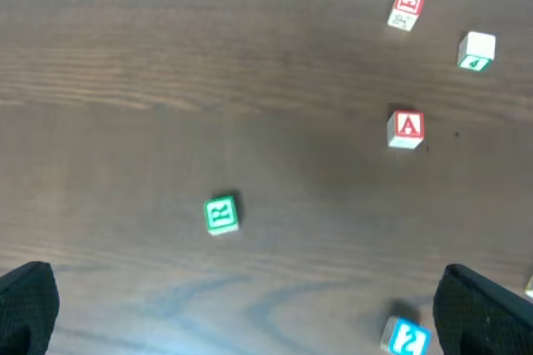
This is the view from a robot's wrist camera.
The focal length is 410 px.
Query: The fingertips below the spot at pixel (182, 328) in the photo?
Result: No.
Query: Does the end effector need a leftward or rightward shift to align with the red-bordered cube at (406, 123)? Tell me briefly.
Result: Right, I think.
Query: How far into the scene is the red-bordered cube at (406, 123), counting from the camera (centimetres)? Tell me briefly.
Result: 43.2 cm from the camera.
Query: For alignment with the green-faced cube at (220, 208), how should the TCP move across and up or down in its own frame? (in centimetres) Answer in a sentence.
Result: Move 2.2 cm left and 17.2 cm down.
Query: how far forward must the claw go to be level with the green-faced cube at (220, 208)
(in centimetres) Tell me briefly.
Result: Approx. 26.9 cm.
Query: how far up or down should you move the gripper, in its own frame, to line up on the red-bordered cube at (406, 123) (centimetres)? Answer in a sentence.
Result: You'd move 10.4 cm down.
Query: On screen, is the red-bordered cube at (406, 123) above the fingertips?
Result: Yes.
